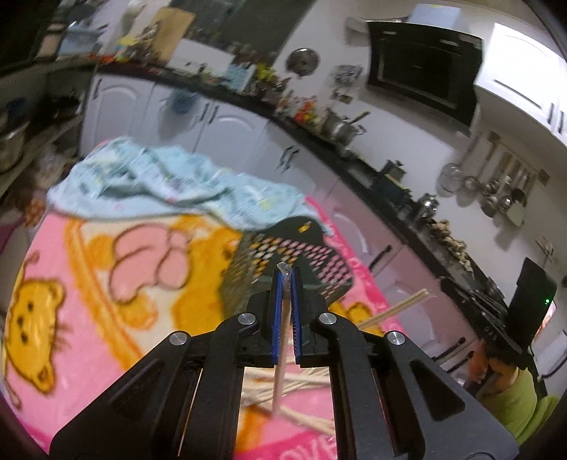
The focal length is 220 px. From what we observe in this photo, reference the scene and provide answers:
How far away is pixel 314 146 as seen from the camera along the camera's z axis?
39.23 inches

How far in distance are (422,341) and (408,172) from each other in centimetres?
97.9

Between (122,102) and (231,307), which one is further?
(122,102)

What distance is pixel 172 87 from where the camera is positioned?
0.978 metres

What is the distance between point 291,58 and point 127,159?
181.9 centimetres

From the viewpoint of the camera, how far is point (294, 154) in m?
1.132

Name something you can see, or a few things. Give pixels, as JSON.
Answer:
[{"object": "single wrapped chopstick", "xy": [280, 382]}]

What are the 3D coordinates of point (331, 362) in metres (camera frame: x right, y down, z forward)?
(0.017, 0.047, 0.063)

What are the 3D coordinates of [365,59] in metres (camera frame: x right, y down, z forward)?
(0.736, -1.480, 1.422)

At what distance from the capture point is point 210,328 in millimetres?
265

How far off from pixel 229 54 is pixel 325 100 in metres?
0.967

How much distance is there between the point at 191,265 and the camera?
1.098 ft

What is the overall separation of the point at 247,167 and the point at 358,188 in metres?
1.008

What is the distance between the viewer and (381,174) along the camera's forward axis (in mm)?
1093

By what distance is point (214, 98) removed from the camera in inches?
45.02

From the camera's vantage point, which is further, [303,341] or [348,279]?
[348,279]

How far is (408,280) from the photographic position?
577 millimetres

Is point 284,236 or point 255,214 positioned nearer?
point 284,236
